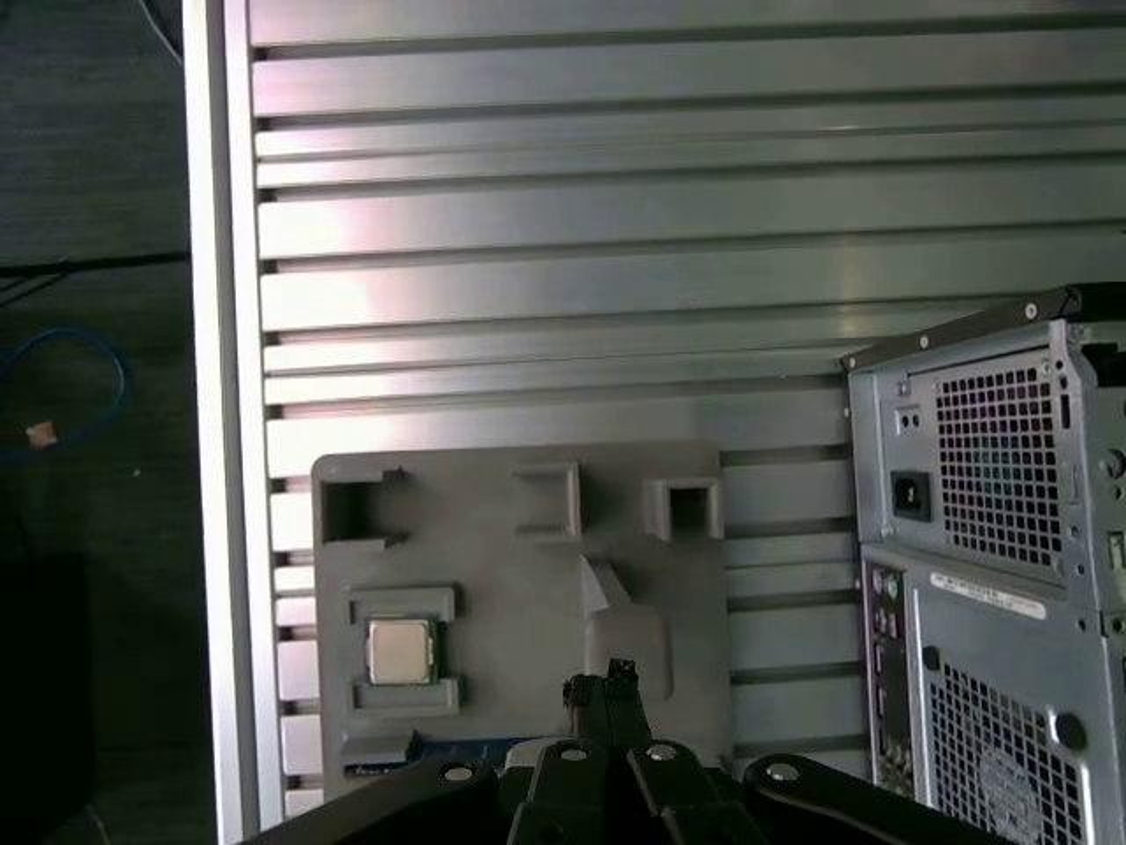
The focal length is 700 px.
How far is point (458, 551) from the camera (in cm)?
37.2
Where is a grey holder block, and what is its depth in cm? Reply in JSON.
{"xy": [681, 506], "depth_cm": 37.0}
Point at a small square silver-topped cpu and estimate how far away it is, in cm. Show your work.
Position in the image: (400, 643)
Endpoints: (366, 651), (433, 651)
Apparent span = 433 − 366 = 67 px
Physical span ≈ 3.4 cm
Depth = focal length × physical span / apparent span = 700 × 3.4 / 67 = 35.5 cm
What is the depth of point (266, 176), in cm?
38.4
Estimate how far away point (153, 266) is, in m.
1.249
